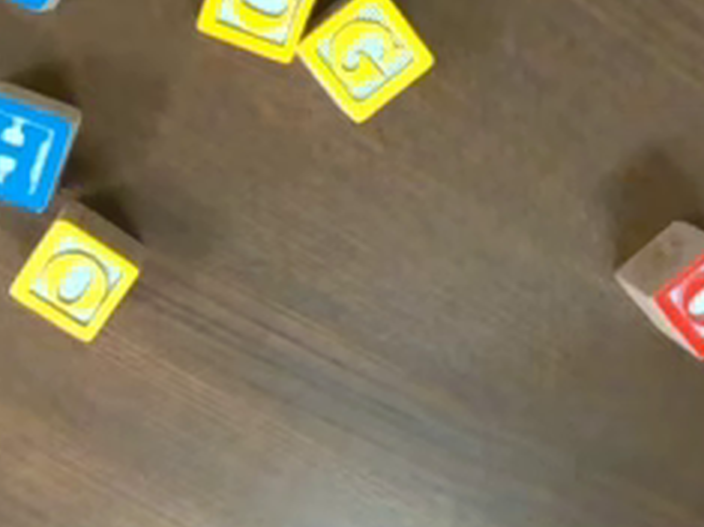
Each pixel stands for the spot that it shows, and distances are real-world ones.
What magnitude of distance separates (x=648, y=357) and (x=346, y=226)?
0.405 feet

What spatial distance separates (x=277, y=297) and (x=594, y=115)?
0.12 m

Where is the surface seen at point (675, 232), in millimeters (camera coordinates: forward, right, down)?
(350, 110, -11)

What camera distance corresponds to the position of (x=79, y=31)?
1.011ft

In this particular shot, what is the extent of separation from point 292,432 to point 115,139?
12.4 cm

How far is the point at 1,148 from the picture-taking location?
0.28 m

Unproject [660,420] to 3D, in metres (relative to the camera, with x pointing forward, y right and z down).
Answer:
(0.377, 0.113, 0.058)

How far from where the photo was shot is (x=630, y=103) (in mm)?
343

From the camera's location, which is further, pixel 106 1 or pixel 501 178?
pixel 501 178

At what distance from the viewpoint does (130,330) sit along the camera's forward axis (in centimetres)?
33.7

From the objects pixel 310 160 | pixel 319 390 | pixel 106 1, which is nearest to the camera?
pixel 106 1

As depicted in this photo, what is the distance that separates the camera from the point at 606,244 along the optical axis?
1.166 feet

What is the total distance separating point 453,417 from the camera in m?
0.36

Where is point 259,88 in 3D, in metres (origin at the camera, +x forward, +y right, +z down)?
(0.322, -0.031, -0.058)

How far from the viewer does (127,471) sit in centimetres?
35.1

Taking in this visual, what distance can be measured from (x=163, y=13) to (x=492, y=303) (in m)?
0.15

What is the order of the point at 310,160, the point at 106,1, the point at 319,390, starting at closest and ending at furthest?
the point at 106,1 < the point at 310,160 < the point at 319,390

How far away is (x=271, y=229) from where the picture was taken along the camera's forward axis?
336 mm

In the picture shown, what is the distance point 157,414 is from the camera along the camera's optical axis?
1.138ft

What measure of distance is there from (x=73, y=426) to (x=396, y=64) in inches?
6.73

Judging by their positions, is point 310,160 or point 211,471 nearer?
point 310,160

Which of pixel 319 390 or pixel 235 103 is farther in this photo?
pixel 319 390
